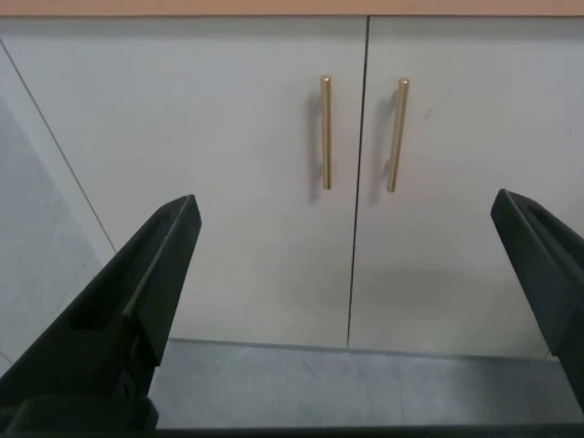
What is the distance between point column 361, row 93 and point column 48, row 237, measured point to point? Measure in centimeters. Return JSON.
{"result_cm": 46.0}

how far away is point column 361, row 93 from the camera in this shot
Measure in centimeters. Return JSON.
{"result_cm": 42.1}

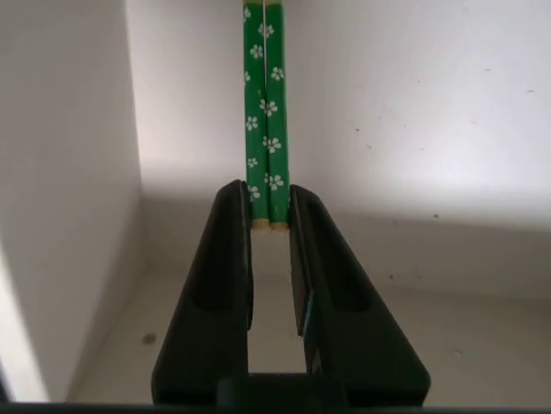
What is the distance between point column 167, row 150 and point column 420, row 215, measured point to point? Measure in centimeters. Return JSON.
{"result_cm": 17.6}

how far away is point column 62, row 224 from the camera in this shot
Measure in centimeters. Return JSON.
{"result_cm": 15.7}

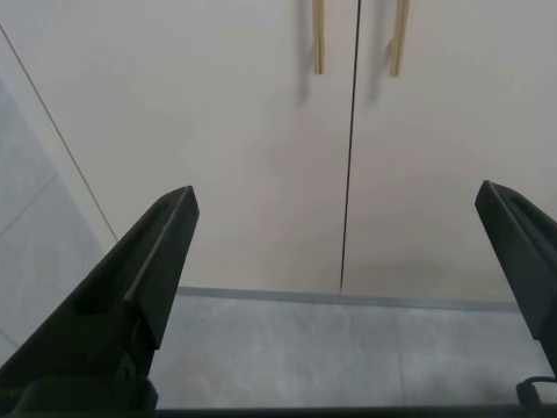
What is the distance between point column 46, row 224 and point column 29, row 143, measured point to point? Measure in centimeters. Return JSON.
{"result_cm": 11.4}

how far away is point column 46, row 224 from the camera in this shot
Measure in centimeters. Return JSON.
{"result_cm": 55.3}

